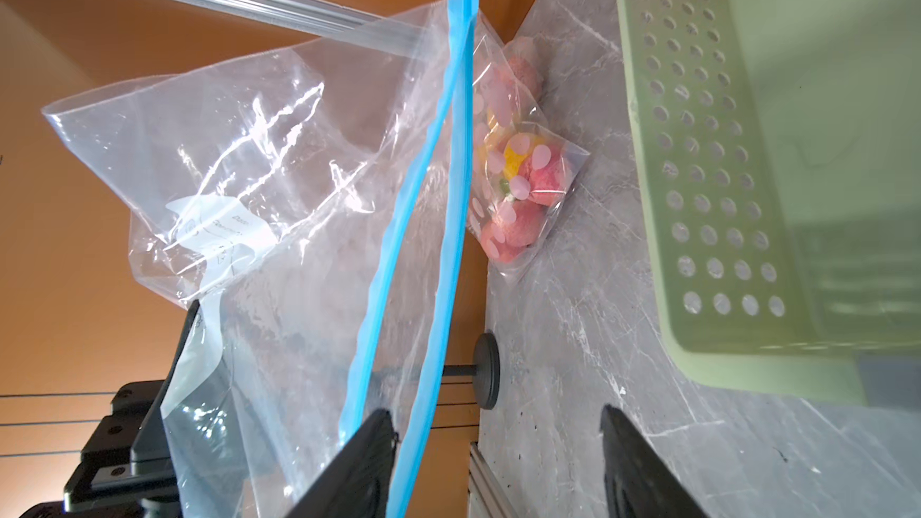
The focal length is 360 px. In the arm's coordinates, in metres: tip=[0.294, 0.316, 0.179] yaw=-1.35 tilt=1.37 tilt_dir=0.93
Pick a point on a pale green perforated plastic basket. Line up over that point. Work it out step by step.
Pale green perforated plastic basket: pixel (821, 55)
Spot straight below the gripper: (895, 415)
Offset right in the image ~ 0.022 m (measured in the arm's xy plane; from this camera angle, the point appears left of the landing spot)
Offset up in the image ~ 0.150 m
Image right, in the arm's axes = (cos(yaw), sin(yaw)) = (cos(-1.35), sin(-1.35)) = (0.219, -0.976)
Image up, in the arm's axes = (-sin(yaw), cos(yaw)) = (0.976, 0.219)
Move = offset right * image right + offset up * image up = 0.022 * (0.219, -0.976) + 0.150 * (0.976, 0.219) = (0.151, 0.011) m
Target = tip + move = (0.294, 0.316) + (0.151, 0.011) = (0.445, 0.327) m
Length of the move = sqrt(0.151**2 + 0.011**2) = 0.151 m
Lined up to begin with (within 0.02 m)? 0.151 >= 0.02, so no
